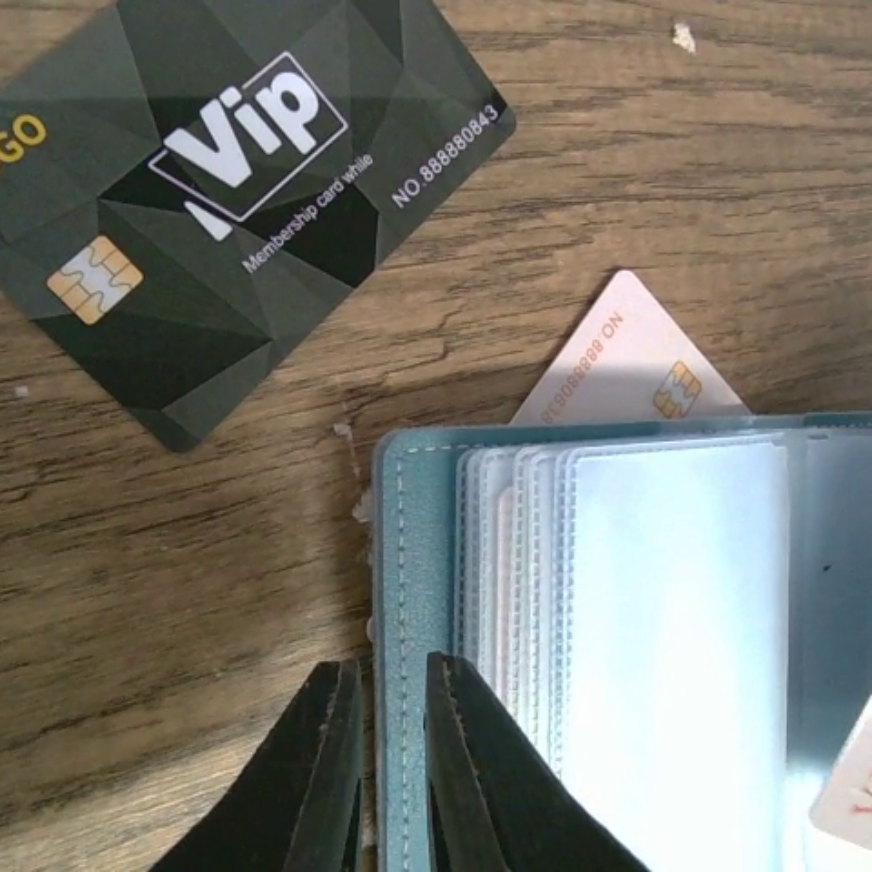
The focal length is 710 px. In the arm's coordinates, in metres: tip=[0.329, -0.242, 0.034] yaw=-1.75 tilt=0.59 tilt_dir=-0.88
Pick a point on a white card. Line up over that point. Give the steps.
White card: at (627, 367)
Where the gripper would land: (349, 664)
Error right in the picture ≈ 0.059 m
Error up in the picture ≈ 0.048 m
Picture right, in the arm's axes = (cos(yaw), sin(yaw)) = (cos(-1.75), sin(-1.75)) = (-0.178, -0.984)
Picture up, in the arm's axes = (-sin(yaw), cos(yaw)) = (0.984, -0.178)
Move = error right * picture right + error up * picture up = 0.059 * (-0.178, -0.984) + 0.048 * (0.984, -0.178) = (0.037, -0.067) m
Goal = tip + move = (0.329, -0.242) + (0.037, -0.067) = (0.366, -0.309) m
Length of the move = sqrt(0.037^2 + (-0.067)^2) = 0.077 m
Lined up already (within 0.02 m)? 0.077 >= 0.02, so no
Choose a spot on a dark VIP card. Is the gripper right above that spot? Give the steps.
Dark VIP card: at (188, 182)
Where the gripper would land: (349, 664)
Error right in the picture ≈ -0.024 m
Error up in the picture ≈ 0.074 m
Picture right, in the arm's axes = (cos(yaw), sin(yaw)) = (cos(-1.75), sin(-1.75)) = (-0.178, -0.984)
Picture up, in the arm's axes = (-sin(yaw), cos(yaw)) = (0.984, -0.178)
Move = error right * picture right + error up * picture up = -0.024 * (-0.178, -0.984) + 0.074 * (0.984, -0.178) = (0.077, 0.010) m
Goal = tip + move = (0.329, -0.242) + (0.077, 0.010) = (0.406, -0.232) m
Length of the move = sqrt(0.077^2 + 0.010^2) = 0.078 m
Lined up (within 0.02 m)? 0.078 >= 0.02, so no
